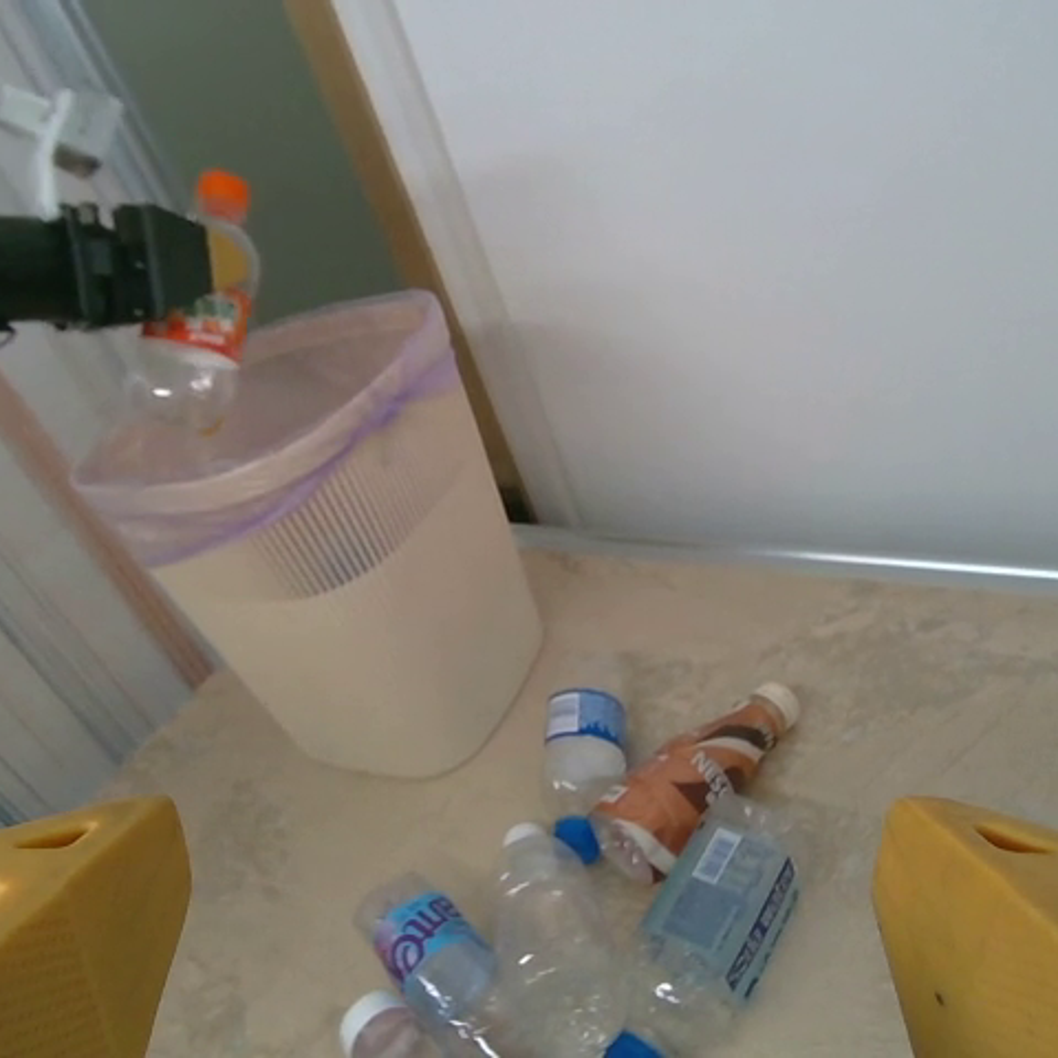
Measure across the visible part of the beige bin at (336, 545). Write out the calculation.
Physical size ≈ 24.3 cm
Opposite edges: (217, 646), (486, 459)
Size in pixels = √((486 - 217)² + (646 - 459)²) = 328 px
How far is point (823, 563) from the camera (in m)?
0.729
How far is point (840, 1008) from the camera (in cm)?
44.3
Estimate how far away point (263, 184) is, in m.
0.895
